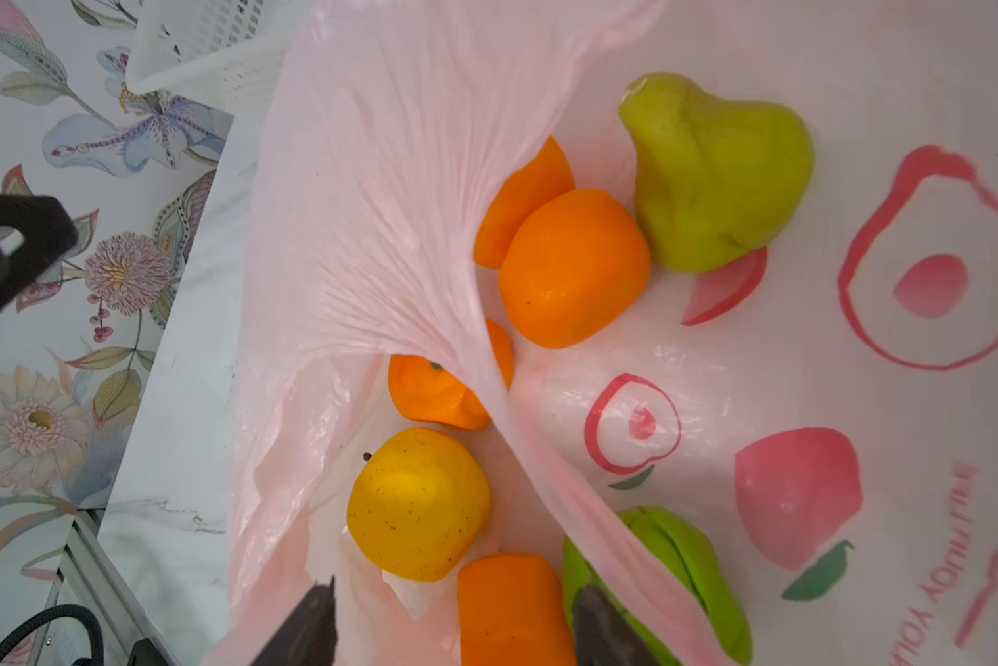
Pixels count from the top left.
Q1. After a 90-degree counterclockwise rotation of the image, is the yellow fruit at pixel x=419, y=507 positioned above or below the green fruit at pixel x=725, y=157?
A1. Below

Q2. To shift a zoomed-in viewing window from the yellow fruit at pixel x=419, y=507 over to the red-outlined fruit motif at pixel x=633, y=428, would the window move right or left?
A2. Right

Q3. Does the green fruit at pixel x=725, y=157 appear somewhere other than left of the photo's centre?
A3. Yes

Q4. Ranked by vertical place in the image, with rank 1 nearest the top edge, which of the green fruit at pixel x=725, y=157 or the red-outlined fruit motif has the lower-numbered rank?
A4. The green fruit

